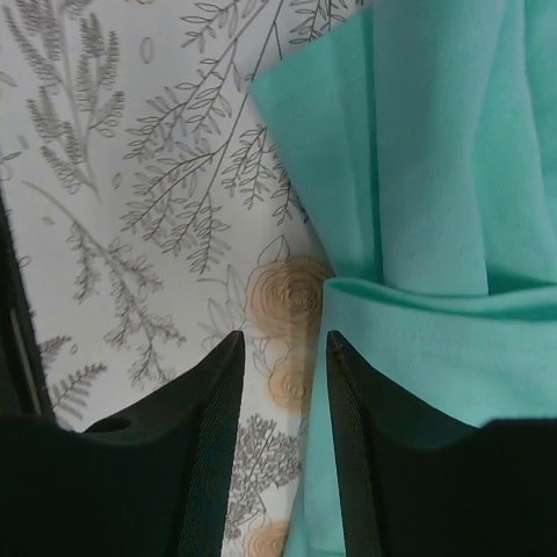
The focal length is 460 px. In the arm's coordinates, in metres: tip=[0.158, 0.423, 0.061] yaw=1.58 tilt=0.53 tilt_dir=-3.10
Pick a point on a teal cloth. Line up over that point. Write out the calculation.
Teal cloth: pixel (469, 144)
Where the gripper would land: (287, 297)
Error right in the image ≈ 0.058 m
Error up in the image ≈ 0.061 m
Image right, in the arm's axes = (cos(yaw), sin(yaw)) = (cos(1.58), sin(1.58)) = (-0.009, 1.000)
Image up, in the arm's axes = (-sin(yaw), cos(yaw)) = (-1.000, -0.009)
Move = error right × image right + error up × image up = 0.058 × (-0.009, 1.000) + 0.061 × (-1.000, -0.009) = (-0.062, 0.057) m
Target = tip + move = (0.158, 0.423) + (-0.062, 0.057) = (0.096, 0.480) m
Distance to move = √((-0.062)² + 0.057²) = 0.084 m
Lined up before moving (within 0.02 m)? 0.084 ≥ 0.02, so no
